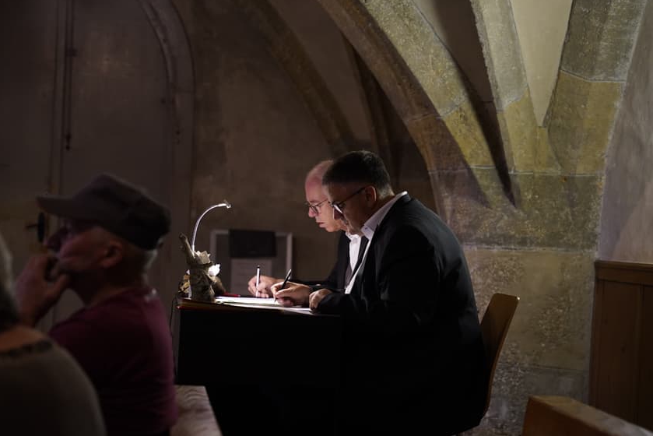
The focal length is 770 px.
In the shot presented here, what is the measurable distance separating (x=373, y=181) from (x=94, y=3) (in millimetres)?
4639

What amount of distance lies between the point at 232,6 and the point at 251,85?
73cm

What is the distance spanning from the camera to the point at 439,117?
4.48 m

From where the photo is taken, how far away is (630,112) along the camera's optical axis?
15.2 ft

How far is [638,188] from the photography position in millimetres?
4775

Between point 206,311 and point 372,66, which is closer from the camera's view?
point 206,311

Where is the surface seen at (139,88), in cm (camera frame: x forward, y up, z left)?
(706, 119, 171)

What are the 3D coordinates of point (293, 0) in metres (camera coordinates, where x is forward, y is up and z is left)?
(6.59, 1.85, 0.28)

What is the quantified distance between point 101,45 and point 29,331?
20.4ft

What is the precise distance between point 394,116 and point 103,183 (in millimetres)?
5517

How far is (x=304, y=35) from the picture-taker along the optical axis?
6.80 m

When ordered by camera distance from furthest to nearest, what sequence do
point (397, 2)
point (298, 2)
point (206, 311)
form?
point (298, 2) → point (397, 2) → point (206, 311)

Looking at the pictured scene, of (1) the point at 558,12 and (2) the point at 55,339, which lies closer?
(2) the point at 55,339

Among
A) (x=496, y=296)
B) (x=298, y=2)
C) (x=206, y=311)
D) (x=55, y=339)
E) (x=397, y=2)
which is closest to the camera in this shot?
(x=55, y=339)

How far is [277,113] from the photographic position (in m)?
7.31

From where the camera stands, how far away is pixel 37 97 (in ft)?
22.2

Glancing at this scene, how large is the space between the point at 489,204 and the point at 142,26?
396cm

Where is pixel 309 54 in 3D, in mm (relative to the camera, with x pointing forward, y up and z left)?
(6954, 1471, 154)

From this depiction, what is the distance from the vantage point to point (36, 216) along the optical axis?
674cm

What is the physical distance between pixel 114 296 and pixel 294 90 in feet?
19.0

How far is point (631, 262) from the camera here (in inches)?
168

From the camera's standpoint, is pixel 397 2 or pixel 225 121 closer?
pixel 397 2

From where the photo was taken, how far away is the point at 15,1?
6698 millimetres
